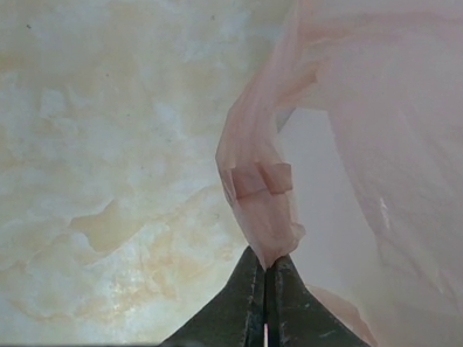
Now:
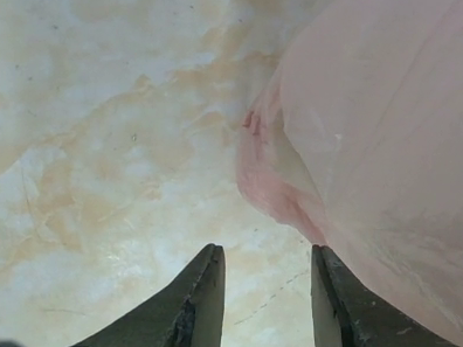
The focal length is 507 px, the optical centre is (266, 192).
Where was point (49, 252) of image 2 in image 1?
[153, 299]
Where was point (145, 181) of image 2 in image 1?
[223, 247]
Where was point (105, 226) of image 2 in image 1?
[193, 280]
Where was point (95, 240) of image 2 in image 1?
[185, 290]
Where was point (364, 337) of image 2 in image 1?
on the gripper
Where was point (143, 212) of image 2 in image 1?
[220, 269]
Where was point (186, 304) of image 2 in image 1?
on the gripper
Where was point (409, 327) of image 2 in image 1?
on the gripper
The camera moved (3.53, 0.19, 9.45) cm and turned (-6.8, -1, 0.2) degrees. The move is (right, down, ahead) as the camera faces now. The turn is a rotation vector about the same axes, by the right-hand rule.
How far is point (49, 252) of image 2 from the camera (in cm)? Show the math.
In image 1: (153, 299)
Lens distortion: small
Without the rotation = (153, 299) rotated by (6.8, 1, -0.2) degrees = (164, 237)
Shift in x = 164 - 49 = 115 px
Pixels from centre = 164 - 266 = -102 px
Depth = (focal length · move right - pixels from centre · move ahead) / shift = (507 · 3.53 - (-102) · 9.45) / 115 = (1789.71 - (-963.9)) / 115 = 2753.61 / 115 = 23.9 cm
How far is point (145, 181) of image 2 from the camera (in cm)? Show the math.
In image 1: (223, 247)
Lens distortion: small
Without the rotation = (223, 247) rotated by (6.8, 1, -0.2) degrees = (232, 187)
Shift in x = 232 - 145 = 87 px
Pixels from centre = 232 - 266 = -34 px
Depth = (focal length · move right - pixels from centre · move ahead) / shift = (507 · 3.53 - (-34) · 9.45) / 87 = (1789.71 - (-321.3)) / 87 = 2111.01 / 87 = 24.3 cm
